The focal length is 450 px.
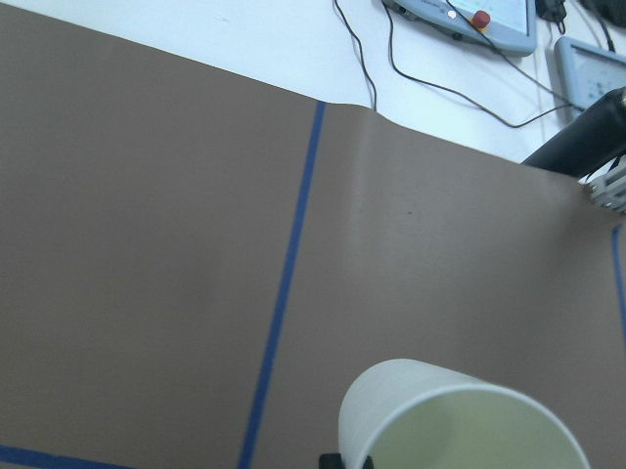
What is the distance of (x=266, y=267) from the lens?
42.2cm

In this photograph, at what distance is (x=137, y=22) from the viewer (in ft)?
2.061

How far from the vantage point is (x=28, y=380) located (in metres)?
0.332

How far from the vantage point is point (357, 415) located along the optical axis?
187 mm

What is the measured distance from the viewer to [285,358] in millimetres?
392

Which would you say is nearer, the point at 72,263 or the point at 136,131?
the point at 72,263

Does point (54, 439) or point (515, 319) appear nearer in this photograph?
point (54, 439)

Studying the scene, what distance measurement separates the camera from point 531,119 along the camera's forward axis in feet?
2.546

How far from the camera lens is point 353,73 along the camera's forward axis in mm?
705

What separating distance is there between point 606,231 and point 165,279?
0.525 m

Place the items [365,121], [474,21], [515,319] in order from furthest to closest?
[474,21]
[365,121]
[515,319]

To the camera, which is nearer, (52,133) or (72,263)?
(72,263)

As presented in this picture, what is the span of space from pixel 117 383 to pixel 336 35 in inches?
23.99

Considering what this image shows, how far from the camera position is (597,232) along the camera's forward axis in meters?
0.560

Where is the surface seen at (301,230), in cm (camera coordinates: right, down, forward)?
(-1.2, -0.7, 44.8)

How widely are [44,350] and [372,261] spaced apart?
29.2 centimetres

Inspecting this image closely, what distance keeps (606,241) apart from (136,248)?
0.540 metres

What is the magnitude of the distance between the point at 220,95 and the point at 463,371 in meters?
0.375

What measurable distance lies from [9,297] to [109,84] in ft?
0.744

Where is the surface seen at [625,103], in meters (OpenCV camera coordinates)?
(0.371, -0.160, 0.537)

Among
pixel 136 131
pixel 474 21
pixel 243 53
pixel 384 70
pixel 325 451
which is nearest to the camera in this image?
pixel 325 451

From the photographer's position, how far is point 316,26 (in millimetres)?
725

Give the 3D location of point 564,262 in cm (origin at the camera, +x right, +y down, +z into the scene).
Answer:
(29.1, 2.9, 52.7)
